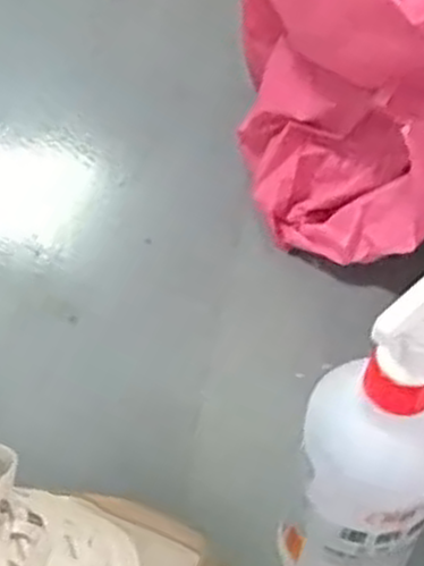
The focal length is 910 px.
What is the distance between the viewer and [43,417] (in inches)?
24.05

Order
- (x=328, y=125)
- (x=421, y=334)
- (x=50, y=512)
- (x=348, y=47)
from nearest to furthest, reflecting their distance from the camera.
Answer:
(x=421, y=334) < (x=50, y=512) < (x=348, y=47) < (x=328, y=125)

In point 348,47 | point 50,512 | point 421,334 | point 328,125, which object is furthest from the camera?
point 328,125

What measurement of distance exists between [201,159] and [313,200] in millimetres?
409

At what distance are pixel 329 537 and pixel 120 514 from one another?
4.97 inches

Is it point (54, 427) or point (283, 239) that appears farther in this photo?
point (283, 239)

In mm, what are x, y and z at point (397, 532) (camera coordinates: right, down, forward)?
(89, 119, 431)

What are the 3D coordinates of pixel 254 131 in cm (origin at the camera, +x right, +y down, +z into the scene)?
(3.3, -11.7, 70.4)

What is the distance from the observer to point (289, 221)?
2.243 ft

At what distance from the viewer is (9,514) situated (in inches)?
18.09

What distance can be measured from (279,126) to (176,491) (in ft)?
0.92

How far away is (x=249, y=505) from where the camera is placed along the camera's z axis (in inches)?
22.69

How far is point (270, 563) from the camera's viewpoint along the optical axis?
549mm

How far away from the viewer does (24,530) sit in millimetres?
457

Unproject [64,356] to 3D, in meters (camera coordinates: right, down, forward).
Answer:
(-0.105, 0.052, 0.639)

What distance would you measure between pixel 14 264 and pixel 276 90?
23.1 cm

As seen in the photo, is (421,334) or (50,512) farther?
(50,512)

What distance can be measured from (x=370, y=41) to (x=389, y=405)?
25.1cm

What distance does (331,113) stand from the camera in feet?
2.09

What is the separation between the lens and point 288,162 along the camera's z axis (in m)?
0.69

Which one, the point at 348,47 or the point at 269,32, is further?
the point at 269,32

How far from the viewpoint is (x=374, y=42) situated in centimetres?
54.0

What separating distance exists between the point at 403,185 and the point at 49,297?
0.26 metres
